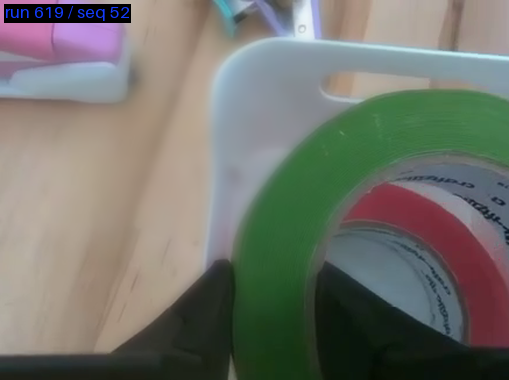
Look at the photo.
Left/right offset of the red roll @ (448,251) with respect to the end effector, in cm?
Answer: Right 6.8 cm
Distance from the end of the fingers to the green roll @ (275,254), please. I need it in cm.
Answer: 1.7 cm
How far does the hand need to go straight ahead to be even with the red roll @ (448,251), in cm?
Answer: 3.0 cm
